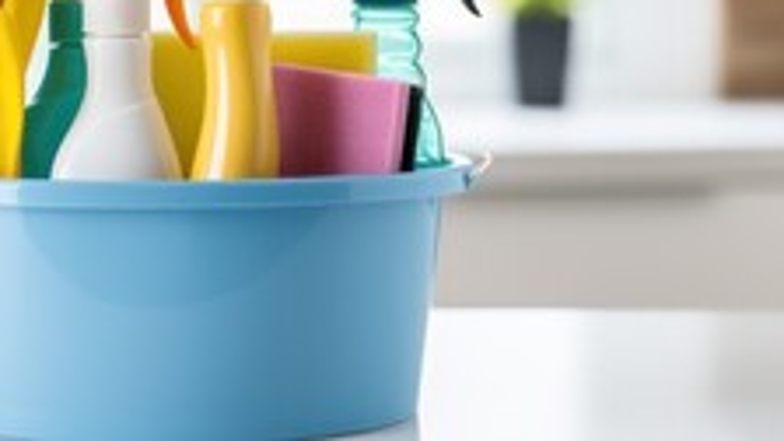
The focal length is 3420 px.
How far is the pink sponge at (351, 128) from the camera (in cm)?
172.1
